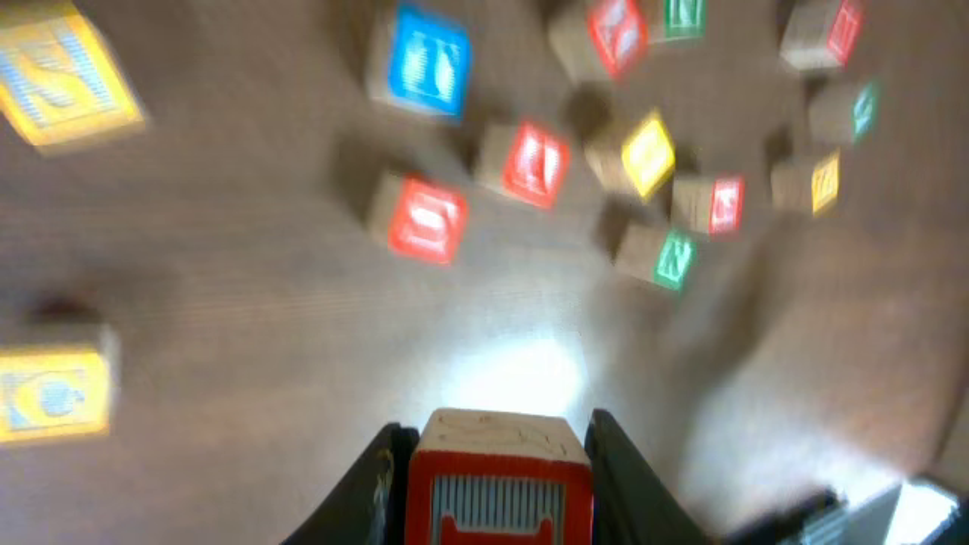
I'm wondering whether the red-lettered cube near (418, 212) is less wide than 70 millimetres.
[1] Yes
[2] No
1
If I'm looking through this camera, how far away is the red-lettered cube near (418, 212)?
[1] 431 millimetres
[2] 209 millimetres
2
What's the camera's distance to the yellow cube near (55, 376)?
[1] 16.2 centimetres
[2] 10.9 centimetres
1
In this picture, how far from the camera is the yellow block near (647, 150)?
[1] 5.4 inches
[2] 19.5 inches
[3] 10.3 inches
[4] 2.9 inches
3
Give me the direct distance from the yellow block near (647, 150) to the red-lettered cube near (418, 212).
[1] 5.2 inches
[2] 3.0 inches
1
